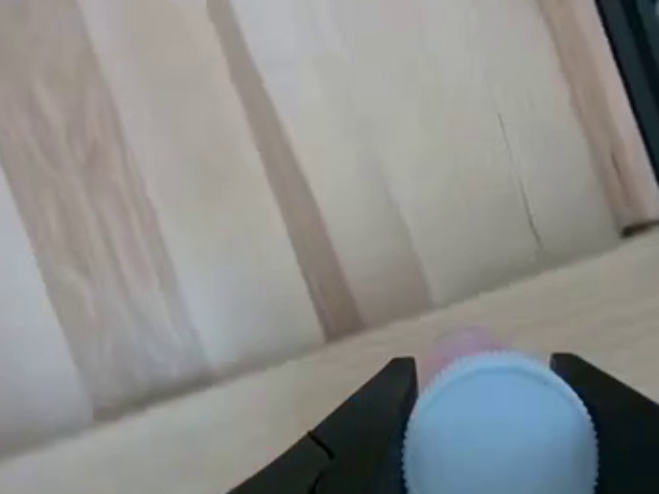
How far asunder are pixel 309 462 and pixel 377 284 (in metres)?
0.166

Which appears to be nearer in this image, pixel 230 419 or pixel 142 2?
pixel 230 419

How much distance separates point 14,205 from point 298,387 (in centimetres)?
13.2

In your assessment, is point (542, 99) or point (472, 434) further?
point (542, 99)

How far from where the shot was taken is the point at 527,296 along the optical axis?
0.601ft

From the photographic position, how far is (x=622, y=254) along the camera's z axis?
0.595 feet

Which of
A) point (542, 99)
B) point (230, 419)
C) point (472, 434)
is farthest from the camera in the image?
point (542, 99)

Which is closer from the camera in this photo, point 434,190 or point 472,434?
point 472,434

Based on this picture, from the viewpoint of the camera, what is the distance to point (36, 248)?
244mm

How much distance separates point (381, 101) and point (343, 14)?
36 mm

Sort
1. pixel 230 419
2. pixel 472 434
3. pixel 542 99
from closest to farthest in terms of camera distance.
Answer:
1. pixel 472 434
2. pixel 230 419
3. pixel 542 99

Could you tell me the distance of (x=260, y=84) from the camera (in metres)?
0.239

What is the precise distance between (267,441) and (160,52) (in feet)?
0.488

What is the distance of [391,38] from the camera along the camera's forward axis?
0.236 m

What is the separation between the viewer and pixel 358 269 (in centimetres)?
23.3

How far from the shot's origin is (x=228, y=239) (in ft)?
0.779

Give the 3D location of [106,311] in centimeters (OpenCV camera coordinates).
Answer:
(-8.1, 2.4, 24.0)

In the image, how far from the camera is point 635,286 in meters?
0.179

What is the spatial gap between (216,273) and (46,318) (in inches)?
2.53

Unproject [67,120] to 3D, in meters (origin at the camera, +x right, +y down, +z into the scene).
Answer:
(-0.095, -0.046, 0.245)

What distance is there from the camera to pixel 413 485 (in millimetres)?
75

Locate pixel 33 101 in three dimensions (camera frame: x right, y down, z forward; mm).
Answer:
(-107, -53, 246)

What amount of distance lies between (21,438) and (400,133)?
0.180 meters
